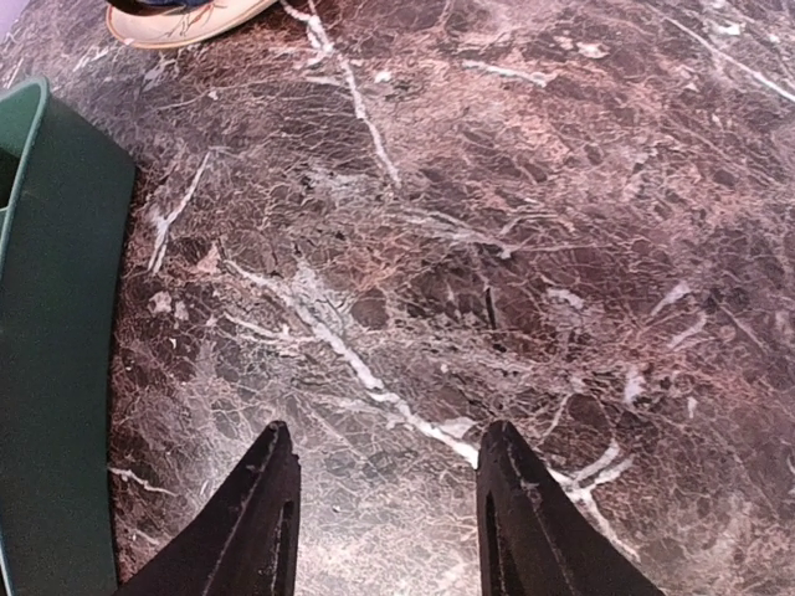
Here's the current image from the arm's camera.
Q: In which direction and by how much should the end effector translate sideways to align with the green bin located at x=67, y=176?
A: Looks like 15.2 cm left.
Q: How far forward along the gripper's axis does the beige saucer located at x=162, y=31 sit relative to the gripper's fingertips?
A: Still 22.5 cm.
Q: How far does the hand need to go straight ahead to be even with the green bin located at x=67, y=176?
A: 10.9 cm.
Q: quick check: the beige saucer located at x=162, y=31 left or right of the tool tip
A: I'm going with left.
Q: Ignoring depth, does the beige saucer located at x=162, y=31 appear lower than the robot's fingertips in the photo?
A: No.
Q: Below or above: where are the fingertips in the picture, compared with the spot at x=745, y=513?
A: The fingertips appear above the spot at x=745, y=513 in the picture.
